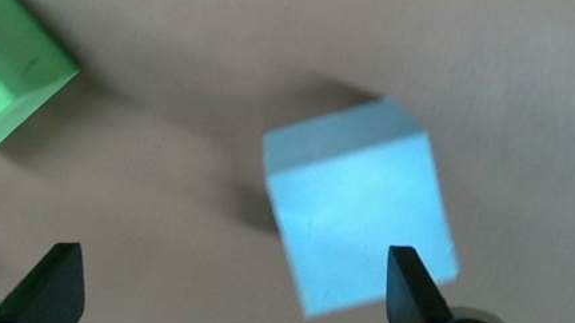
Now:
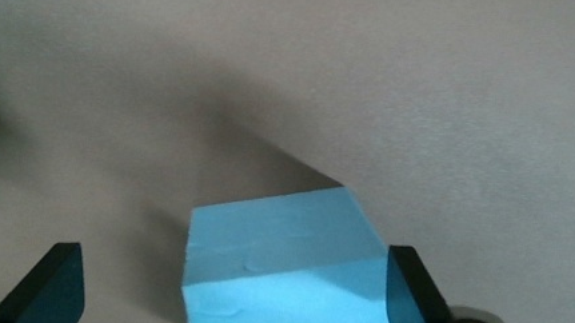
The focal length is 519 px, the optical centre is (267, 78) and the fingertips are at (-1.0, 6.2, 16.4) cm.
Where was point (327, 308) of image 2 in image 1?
[381, 182]
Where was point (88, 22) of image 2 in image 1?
out of view
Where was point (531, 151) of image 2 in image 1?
[548, 58]
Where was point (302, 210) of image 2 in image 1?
[352, 121]
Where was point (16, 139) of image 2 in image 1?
[115, 97]
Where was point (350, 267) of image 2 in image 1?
[395, 148]
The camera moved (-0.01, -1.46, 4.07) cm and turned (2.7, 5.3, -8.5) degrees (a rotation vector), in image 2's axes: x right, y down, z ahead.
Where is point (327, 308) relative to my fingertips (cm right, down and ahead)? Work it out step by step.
Same point in image 1: (381, 182)
Lens distortion: small
With the camera's turn undone = (381, 182) rotated by (-2.7, -5.3, 8.5) degrees = (314, 218)
Disparity in y = 218 - 308 = -90 px
Pixels from centre = 218 - 78 = 140 px
Depth = (focal length * move down - pixels from centre * move ahead) / disparity = (519 * (-1.46) - 140 * 4.07) / (-90) = (-757.74 - 569.8) / (-90) = -1327.54 / (-90) = 14.8 cm
Right of the camera = (x - centre x) * depth / focal length = (327 - 267) * 14.8 / 519 = 1.7 cm
Down from the camera = (y - centre y) * depth / focal length = (308 - 78) * 14.8 / 519 = 6.6 cm
Offset = (right, down, depth) - fingertips = (1.7, 6.6, 14.8) - (-1.0, 6.2, 16.4) = (2.7, 0.4, -1.6) cm
Is that point where the fingertips would close? maybe
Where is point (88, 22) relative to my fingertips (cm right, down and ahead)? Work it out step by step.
Same point in image 1: out of view, so can't triangulate
Depth ~ 19.0 cm
Right of the camera = (x - centre x) * depth / focal length = (88 - 267) * 19.0 / 519 = -6.6 cm
Down from the camera = (y - centre y) * depth / focal length = (22 - 78) * 19.0 / 519 = -2.1 cm
Offset = (right, down, depth) - fingertips = (-6.6, -2.1, 19.0) - (-1.0, 6.2, 16.4) = (-5.6, -8.3, 2.6) cm
Is that point where the fingertips would close? no
